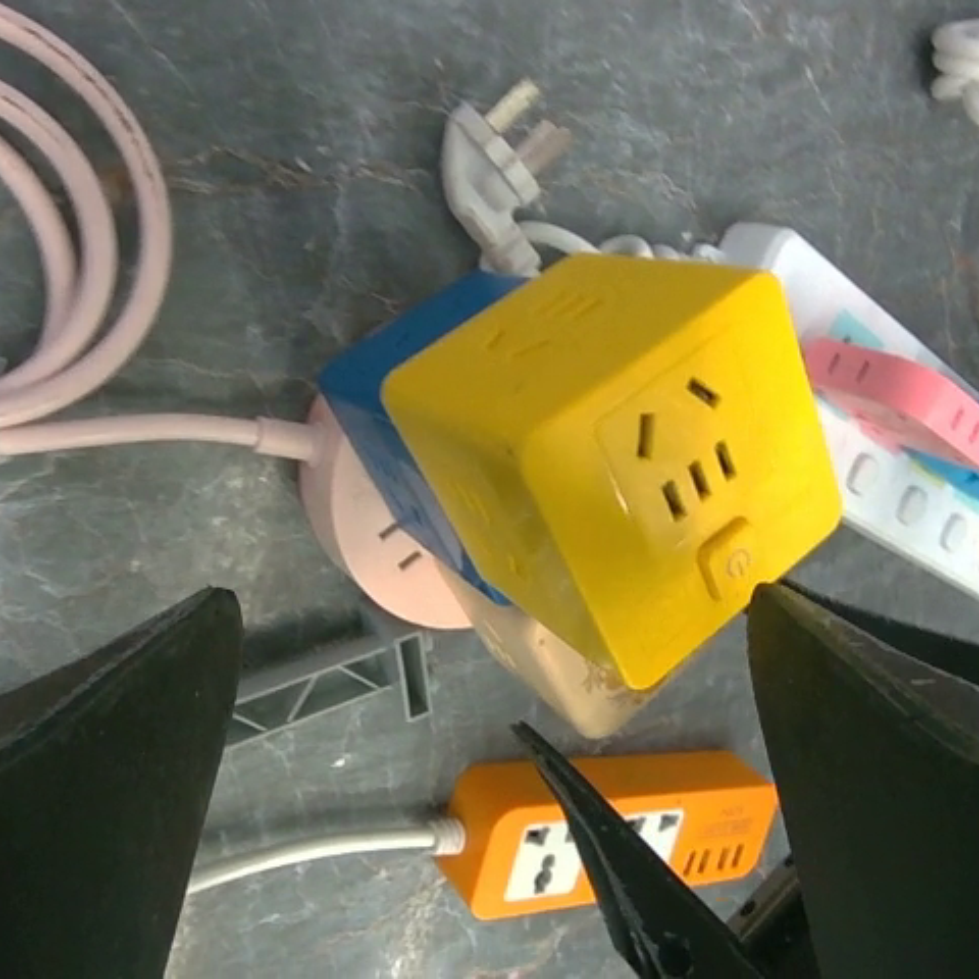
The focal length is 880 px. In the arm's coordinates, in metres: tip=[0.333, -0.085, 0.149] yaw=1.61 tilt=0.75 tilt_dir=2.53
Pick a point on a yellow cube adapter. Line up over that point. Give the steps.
Yellow cube adapter: pixel (604, 417)
Spot straight below the gripper: (280, 445)
Gap right in the picture ≈ 0.015 m
Gap up in the picture ≈ 0.033 m
Picture right, in the arm's axes = (cos(yaw), sin(yaw)) = (cos(1.61), sin(1.61)) = (-0.039, 0.999)
Picture up, in the arm's axes = (-sin(yaw), cos(yaw)) = (-0.999, -0.039)
Move = gap right × picture right + gap up × picture up = 0.015 × (-0.039, 0.999) + 0.033 × (-0.999, -0.039) = (-0.034, 0.014) m
New position = tip + move = (0.333, -0.085) + (-0.034, 0.014) = (0.299, -0.071) m
Length of the move = √((-0.034)² + 0.014²) = 0.037 m
Lined up before moving (within 0.02 m)? 0.037 ≥ 0.02, so no
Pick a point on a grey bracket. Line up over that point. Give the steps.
Grey bracket: pixel (370, 663)
Spot straight below the gripper: (280, 445)
Gap right in the picture ≈ 0.024 m
Gap up in the picture ≈ -0.077 m
Picture right, in the arm's axes = (cos(yaw), sin(yaw)) = (cos(1.61), sin(1.61)) = (-0.039, 0.999)
Picture up, in the arm's axes = (-sin(yaw), cos(yaw)) = (-0.999, -0.039)
Move = gap right × picture right + gap up × picture up = 0.024 × (-0.039, 0.999) + (-0.077) × (-0.999, -0.039) = (0.076, 0.027) m
New position = tip + move = (0.333, -0.085) + (0.076, 0.027) = (0.409, -0.058) m
Length of the move = √(0.076² + 0.027²) = 0.081 m
Lined up before moving (within 0.02 m)? 0.081 ≥ 0.02, so no
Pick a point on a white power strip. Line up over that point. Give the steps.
White power strip: pixel (910, 510)
Spot straight below the gripper: (280, 445)
Gap right in the picture ≈ 0.274 m
Gap up in the picture ≈ -0.065 m
Picture right, in the arm's axes = (cos(yaw), sin(yaw)) = (cos(1.61), sin(1.61)) = (-0.039, 0.999)
Picture up, in the arm's axes = (-sin(yaw), cos(yaw)) = (-0.999, -0.039)
Move = gap right × picture right + gap up × picture up = 0.274 × (-0.039, 0.999) + (-0.065) × (-0.999, -0.039) = (0.054, 0.276) m
New position = tip + move = (0.333, -0.085) + (0.054, 0.276) = (0.387, 0.191) m
Length of the move = √(0.054² + 0.276²) = 0.281 m
Lined up before moving (within 0.02 m)? 0.281 ≥ 0.02, so no
